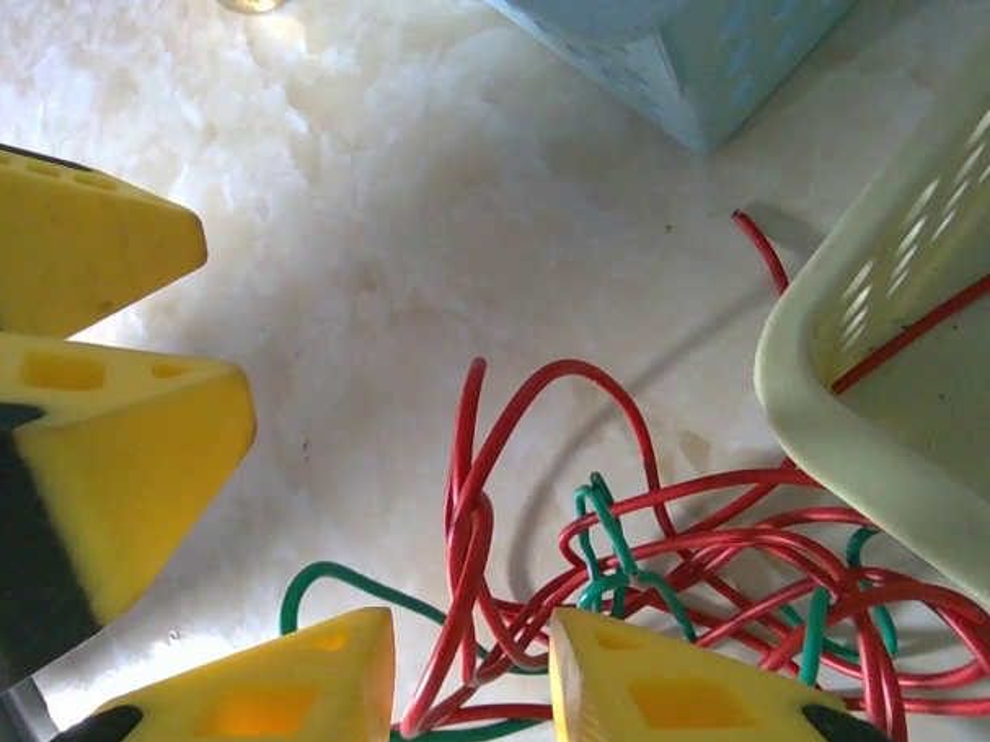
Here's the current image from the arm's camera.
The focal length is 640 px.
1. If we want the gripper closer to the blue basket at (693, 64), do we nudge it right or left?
right
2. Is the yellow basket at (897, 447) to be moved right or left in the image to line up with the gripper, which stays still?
left
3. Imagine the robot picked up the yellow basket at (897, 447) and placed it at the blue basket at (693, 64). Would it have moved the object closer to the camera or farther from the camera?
farther
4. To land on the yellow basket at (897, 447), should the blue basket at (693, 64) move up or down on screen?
down
